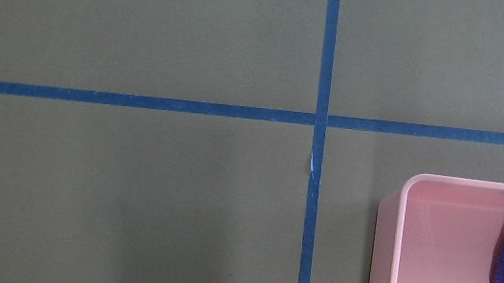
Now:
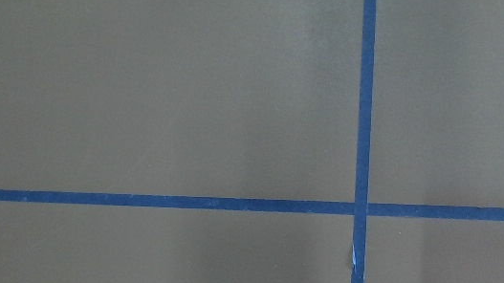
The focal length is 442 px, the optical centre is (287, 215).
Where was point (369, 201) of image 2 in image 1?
[329, 113]
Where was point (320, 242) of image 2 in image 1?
[282, 149]
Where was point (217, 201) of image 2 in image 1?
[184, 103]
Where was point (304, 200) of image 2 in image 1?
[269, 108]
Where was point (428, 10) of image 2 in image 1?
out of view
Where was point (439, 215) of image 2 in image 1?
[391, 130]
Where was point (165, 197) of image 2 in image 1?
[131, 96]
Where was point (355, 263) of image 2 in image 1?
[312, 170]
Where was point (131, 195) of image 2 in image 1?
[95, 92]
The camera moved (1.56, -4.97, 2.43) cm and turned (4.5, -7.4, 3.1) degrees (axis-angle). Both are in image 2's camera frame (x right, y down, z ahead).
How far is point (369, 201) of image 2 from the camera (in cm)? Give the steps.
In image 1: (329, 113)
Lens distortion: small
Corrected for the turn = (329, 113) rotated by (-4.5, 7.4, -3.1) degrees = (382, 144)
Disparity in y = 144 - 201 = -57 px
Pixels from centre = 144 - 215 = -71 px
Depth = (focal length * move down - pixels from centre * move ahead) / disparity = (442 * (-4.97) - (-71) * 2.43) / (-57) = (-2196.74 - (-172.53)) / (-57) = -2024.21 / (-57) = 35.5 cm
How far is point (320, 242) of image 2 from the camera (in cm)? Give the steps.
In image 1: (282, 149)
Lens distortion: small
Corrected for the turn = (282, 149) rotated by (-4.5, 7.4, -3.1) degrees = (336, 183)
Disparity in y = 183 - 242 = -59 px
Pixels from centre = 183 - 215 = -32 px
Depth = (focal length * move down - pixels from centre * move ahead) / disparity = (442 * (-4.97) - (-32) * 2.43) / (-59) = (-2196.74 - (-77.76)) / (-59) = -2118.98 / (-59) = 35.9 cm
